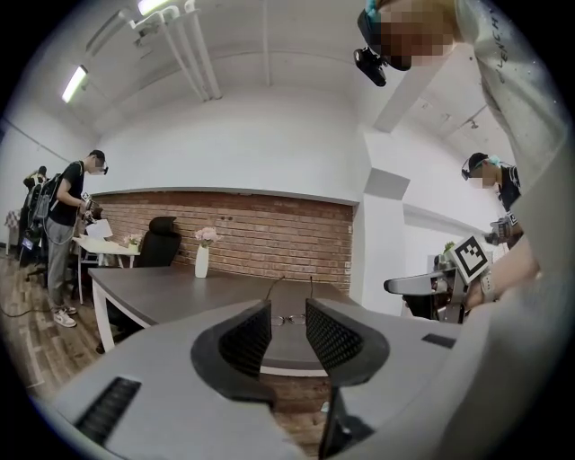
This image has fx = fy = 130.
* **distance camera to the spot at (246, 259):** 1076 mm
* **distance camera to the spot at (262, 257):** 1084 mm
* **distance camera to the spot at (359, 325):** 61 mm
